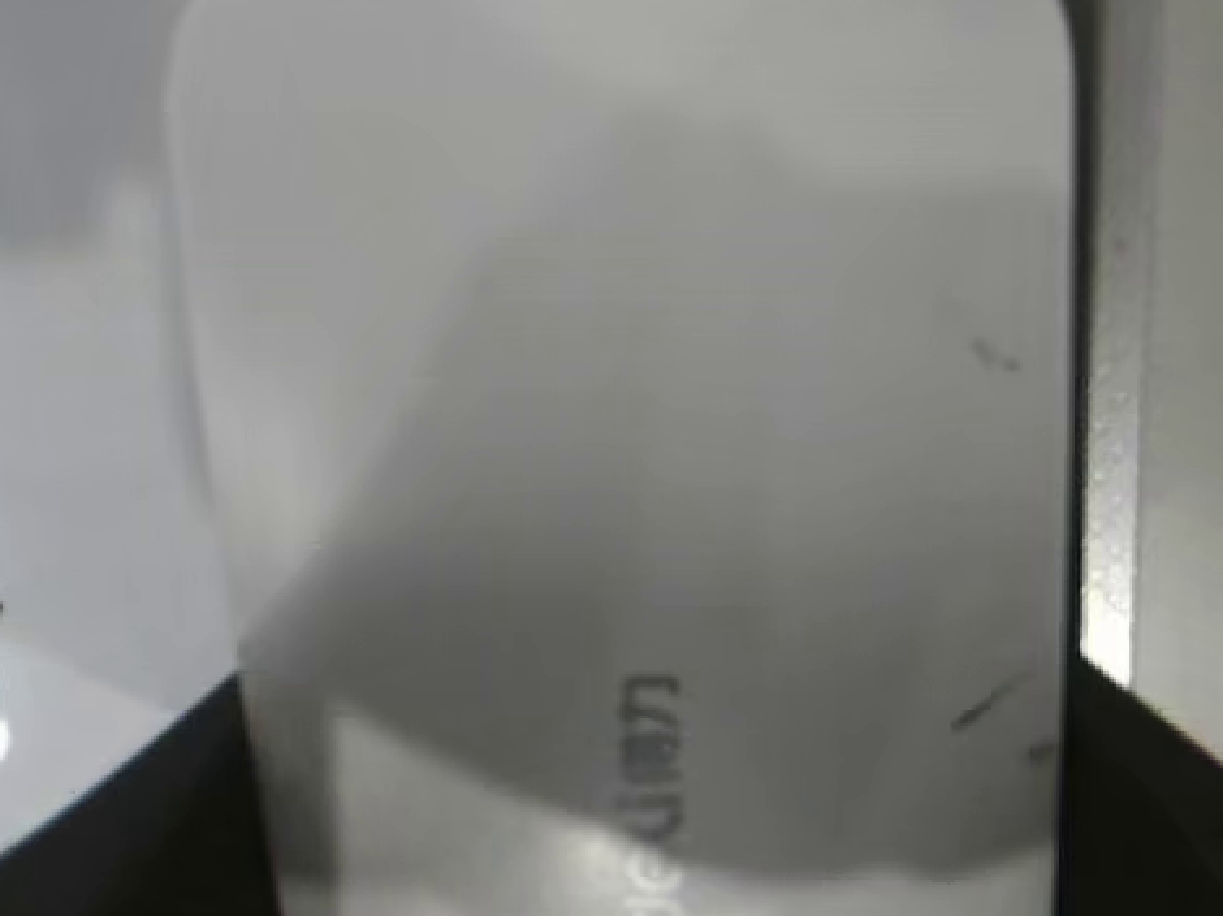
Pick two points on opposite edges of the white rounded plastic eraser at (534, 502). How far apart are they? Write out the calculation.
Physical size: about 6.0 cm
Opposite edges: (219, 502), (1065, 502)
Size in pixels = 1065 - 219 = 846 px
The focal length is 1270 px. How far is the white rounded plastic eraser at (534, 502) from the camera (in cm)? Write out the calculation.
Distance from the camera = focal length * physical size / size in pixels = 1270 * 6.0 / 846 = 9.0 cm
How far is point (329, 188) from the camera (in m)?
0.09
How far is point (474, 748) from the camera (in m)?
0.10
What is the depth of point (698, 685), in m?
0.09
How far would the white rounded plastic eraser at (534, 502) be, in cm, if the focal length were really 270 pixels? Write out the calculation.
Distance from the camera = focal length * physical size / size in pixels = 270 * 6.0 / 846 = 1.9 cm
